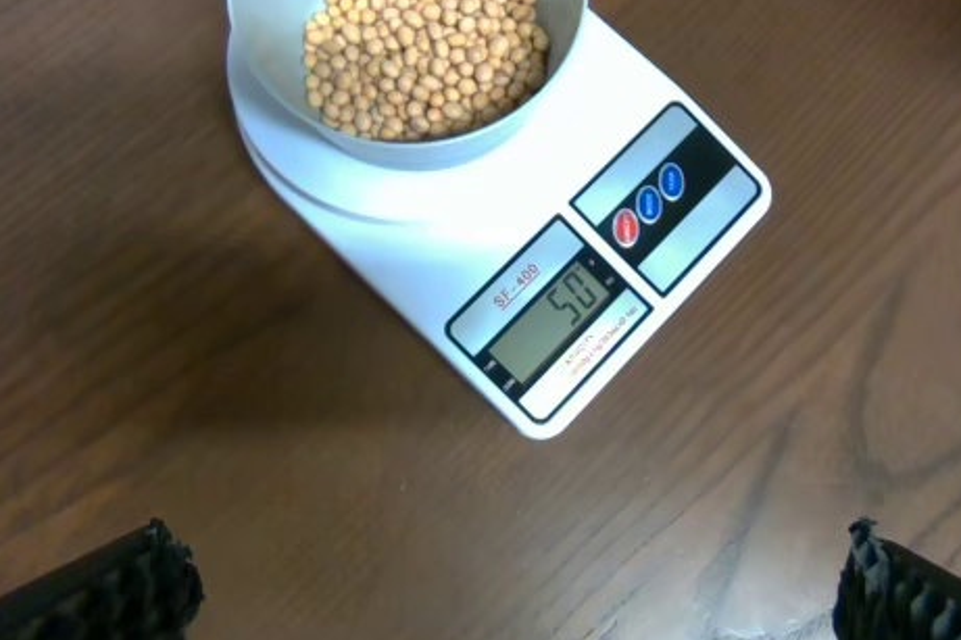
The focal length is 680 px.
Prompt: As seen by the hand camera, should the hand move up or down to line up on the bowl near (407, 55)?
Response: up

Prompt: What lateral offset do the fingertips have to make up to be aligned with the display near (568, 301), in millimeters?
Response: 18 mm to the right

Prompt: I'm aiming for the bowl near (407, 55): left or right from here?
Response: left

